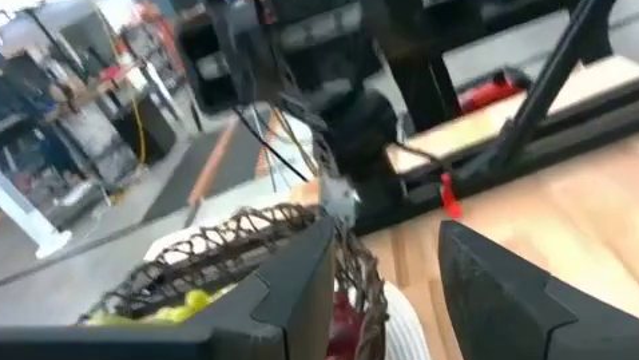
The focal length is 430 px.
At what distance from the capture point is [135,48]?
4583mm

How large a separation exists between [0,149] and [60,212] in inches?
25.72

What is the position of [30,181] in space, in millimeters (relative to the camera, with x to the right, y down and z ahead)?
(-2370, 6, 3697)

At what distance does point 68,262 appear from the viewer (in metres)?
3.143

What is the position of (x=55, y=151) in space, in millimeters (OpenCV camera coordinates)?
(-2213, -241, 3764)

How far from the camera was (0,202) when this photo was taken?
3334 millimetres

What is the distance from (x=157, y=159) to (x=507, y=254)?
4.332 metres

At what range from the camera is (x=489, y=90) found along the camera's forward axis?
1.494 metres

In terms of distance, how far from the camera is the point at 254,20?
0.842 ft

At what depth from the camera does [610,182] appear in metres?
0.384

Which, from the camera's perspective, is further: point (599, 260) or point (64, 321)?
point (64, 321)

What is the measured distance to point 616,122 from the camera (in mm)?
420

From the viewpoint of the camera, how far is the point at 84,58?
4397mm

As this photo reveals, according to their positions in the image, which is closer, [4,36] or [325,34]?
[325,34]

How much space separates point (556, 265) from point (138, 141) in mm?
4108

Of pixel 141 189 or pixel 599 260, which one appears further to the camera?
pixel 141 189

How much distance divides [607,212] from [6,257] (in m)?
4.560
